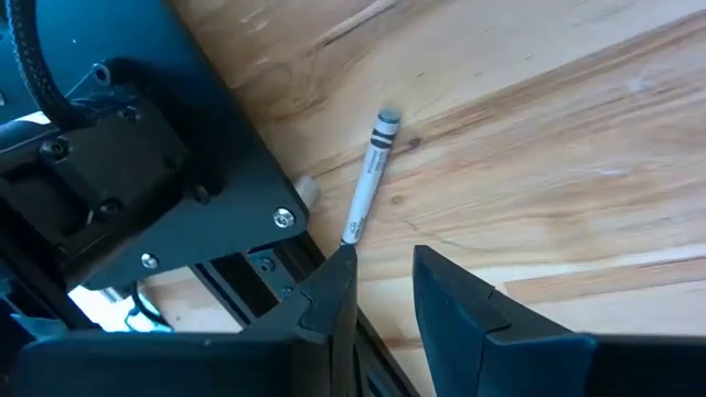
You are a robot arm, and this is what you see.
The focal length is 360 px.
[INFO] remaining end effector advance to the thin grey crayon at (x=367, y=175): 1.9 inches
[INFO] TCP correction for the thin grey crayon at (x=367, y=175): 0.2 inches to the left, then 0.6 inches up
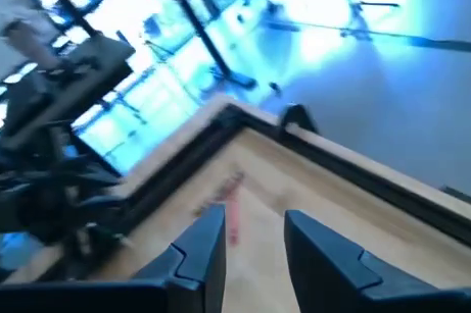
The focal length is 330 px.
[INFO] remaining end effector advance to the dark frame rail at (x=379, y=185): 11.2 inches
